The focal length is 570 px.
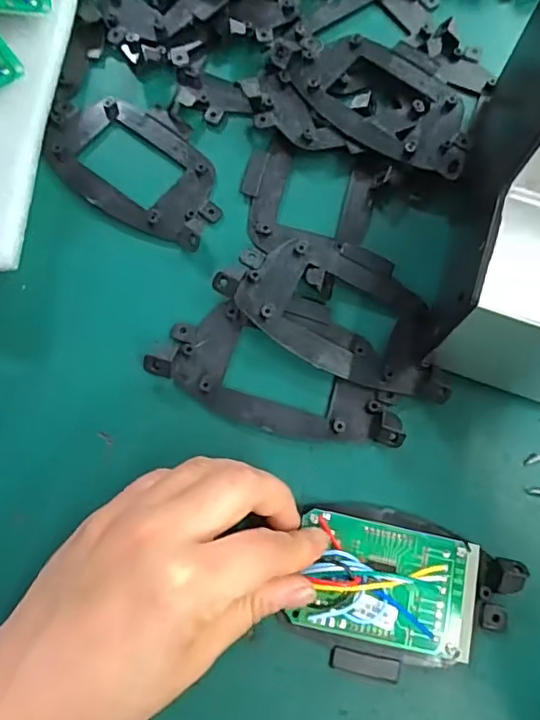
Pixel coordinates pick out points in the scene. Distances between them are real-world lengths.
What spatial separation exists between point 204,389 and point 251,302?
49 millimetres

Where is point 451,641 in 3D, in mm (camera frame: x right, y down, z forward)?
(79, 123, 248)

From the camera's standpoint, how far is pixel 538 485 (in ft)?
0.905

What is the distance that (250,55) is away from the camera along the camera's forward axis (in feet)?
1.137

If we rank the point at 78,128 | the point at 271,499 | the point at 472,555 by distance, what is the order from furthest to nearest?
the point at 78,128
the point at 472,555
the point at 271,499

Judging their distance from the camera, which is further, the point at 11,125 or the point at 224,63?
the point at 224,63

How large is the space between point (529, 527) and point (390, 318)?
4.77 inches

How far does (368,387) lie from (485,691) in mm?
144

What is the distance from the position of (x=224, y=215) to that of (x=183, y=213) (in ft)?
0.073

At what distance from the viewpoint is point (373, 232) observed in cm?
31.3

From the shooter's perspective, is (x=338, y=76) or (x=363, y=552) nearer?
(x=363, y=552)

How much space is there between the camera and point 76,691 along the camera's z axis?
0.642ft

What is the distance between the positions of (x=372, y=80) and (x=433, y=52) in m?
0.040

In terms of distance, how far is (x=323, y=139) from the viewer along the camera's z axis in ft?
1.053

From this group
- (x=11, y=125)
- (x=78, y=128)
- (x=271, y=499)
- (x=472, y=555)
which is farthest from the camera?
(x=78, y=128)

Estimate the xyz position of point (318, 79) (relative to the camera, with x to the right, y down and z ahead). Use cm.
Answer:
(2.8, -16.1, 32.7)

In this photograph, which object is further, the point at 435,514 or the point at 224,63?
the point at 224,63

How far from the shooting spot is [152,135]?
12.75 inches

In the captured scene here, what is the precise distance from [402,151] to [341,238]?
2.45 inches

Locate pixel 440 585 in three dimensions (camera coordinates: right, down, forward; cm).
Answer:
(7.6, 10.1, 25.5)

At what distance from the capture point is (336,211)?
31.6cm

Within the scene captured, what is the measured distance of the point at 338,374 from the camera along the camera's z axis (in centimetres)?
28.5

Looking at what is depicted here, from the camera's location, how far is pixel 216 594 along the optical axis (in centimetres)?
20.0
